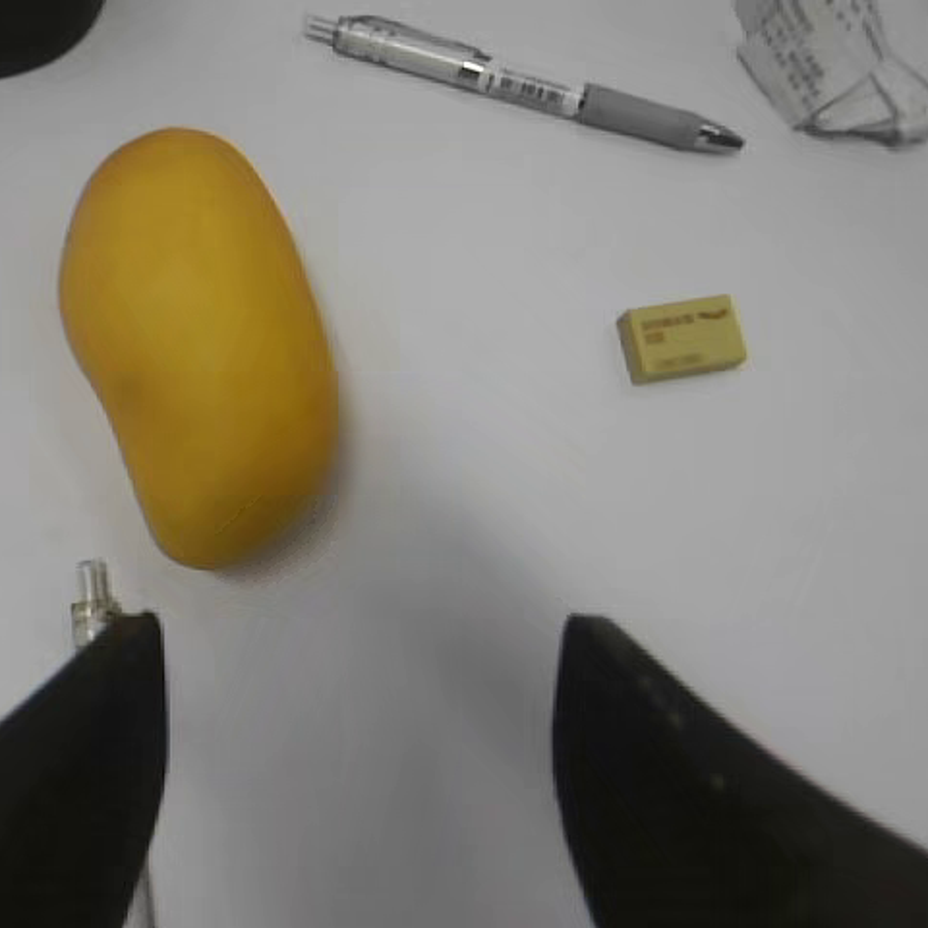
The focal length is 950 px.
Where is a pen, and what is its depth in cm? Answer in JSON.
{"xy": [374, 39], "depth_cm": 29.9}
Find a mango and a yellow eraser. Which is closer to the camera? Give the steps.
Mango: pixel (194, 327), depth ≈ 22.8 cm
Yellow eraser: pixel (675, 339), depth ≈ 27.9 cm
Compare the depths: 22.8 < 27.9
Closer: mango
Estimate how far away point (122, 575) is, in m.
0.264
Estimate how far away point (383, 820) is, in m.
0.253
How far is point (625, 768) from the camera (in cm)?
9.4
